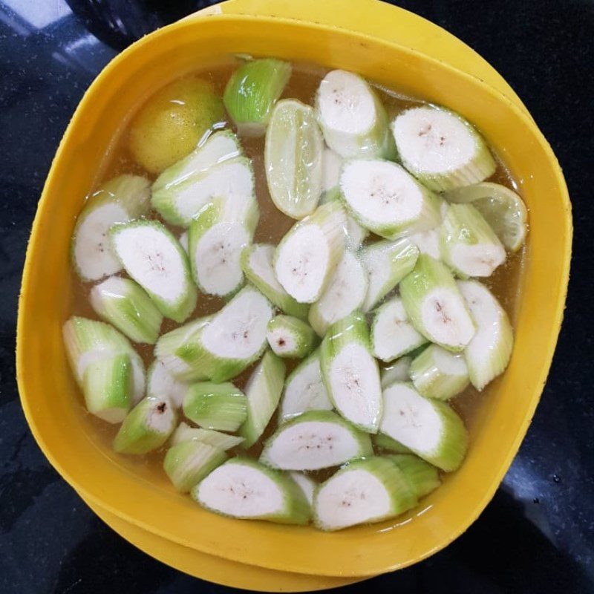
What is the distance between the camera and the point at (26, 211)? 51.2 cm
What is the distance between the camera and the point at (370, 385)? 45.0 cm
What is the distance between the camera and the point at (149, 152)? 46.2 cm
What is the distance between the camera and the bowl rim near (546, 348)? 42.1 cm
